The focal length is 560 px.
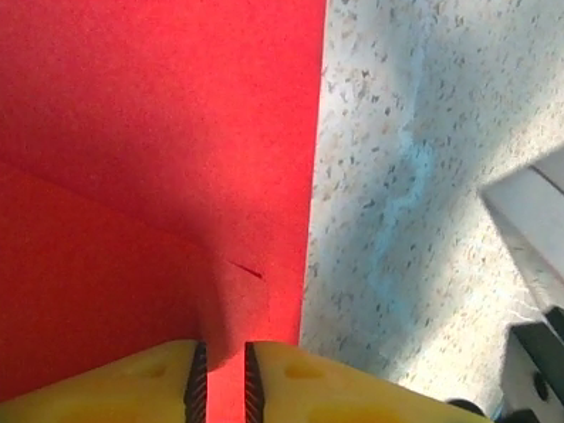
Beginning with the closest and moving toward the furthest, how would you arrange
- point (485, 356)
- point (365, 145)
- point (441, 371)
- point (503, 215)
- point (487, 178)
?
1. point (503, 215)
2. point (365, 145)
3. point (487, 178)
4. point (441, 371)
5. point (485, 356)

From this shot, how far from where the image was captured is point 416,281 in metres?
0.181

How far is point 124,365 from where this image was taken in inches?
3.07

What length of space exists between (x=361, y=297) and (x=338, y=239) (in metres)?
0.027

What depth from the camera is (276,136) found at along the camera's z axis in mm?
94

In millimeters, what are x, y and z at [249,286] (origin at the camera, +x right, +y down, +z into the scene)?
(-6, 13, 101)

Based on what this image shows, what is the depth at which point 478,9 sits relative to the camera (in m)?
0.154

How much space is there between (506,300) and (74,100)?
0.908 feet

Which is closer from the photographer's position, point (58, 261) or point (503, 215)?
point (58, 261)

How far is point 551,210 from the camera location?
0.301 feet

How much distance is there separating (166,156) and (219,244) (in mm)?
21

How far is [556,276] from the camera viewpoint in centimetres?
8.4

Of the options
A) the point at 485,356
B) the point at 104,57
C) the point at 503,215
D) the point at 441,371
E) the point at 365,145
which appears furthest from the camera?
the point at 485,356

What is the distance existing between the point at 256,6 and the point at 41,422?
0.204 feet

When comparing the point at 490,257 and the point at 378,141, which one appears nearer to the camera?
the point at 378,141

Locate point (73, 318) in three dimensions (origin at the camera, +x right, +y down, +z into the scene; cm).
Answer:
(-2.7, 1.4, 7.1)

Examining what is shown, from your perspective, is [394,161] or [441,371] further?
[441,371]

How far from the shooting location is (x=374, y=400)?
0.073 meters

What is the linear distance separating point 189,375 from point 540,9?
0.604 ft

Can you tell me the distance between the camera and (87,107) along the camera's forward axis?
2.46 inches

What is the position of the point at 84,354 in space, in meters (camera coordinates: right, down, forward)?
(-0.027, 0.019, 0.075)

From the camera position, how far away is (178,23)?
6.9 cm

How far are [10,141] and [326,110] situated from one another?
65 mm
